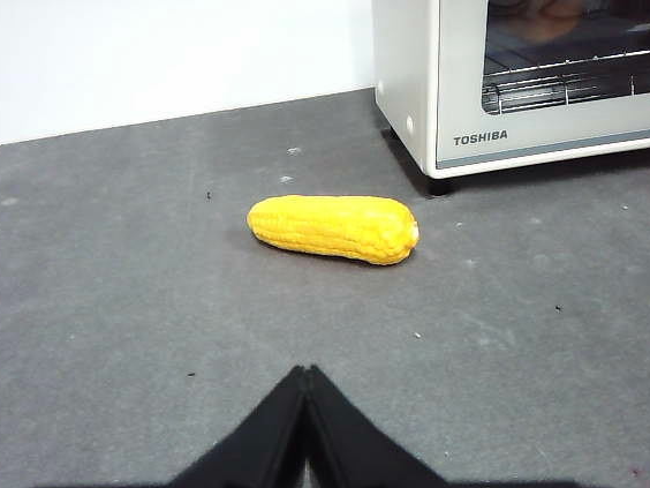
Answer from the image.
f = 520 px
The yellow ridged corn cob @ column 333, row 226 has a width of 4.3cm.
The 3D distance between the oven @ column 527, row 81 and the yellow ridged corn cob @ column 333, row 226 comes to 17.5cm.
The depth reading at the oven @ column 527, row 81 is 37.4cm.
